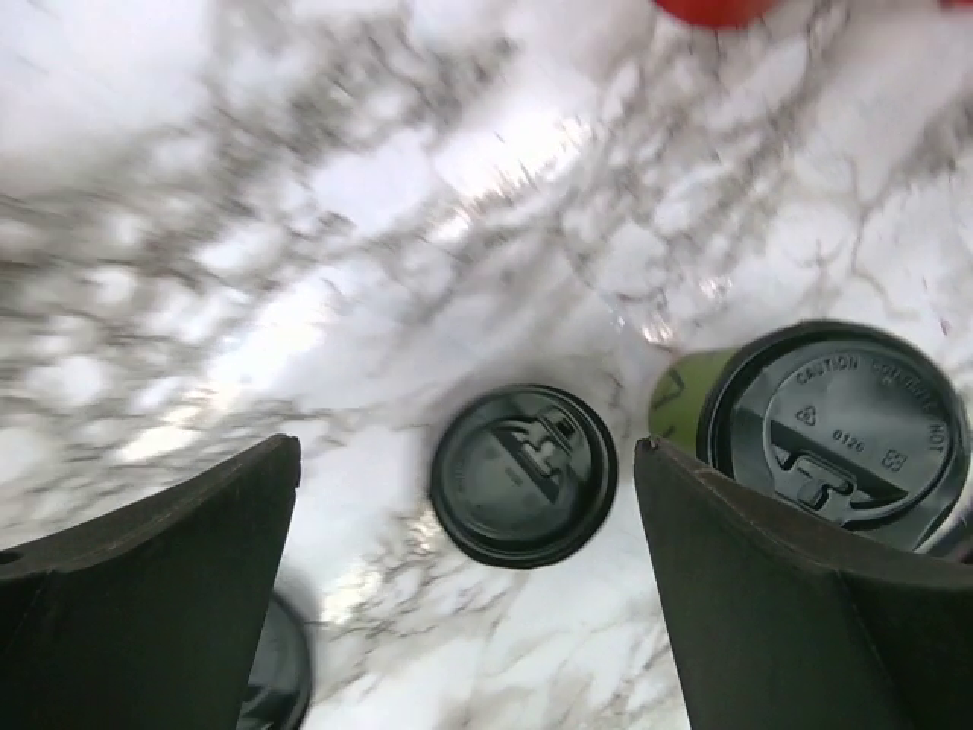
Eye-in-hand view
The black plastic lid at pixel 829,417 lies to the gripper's right.
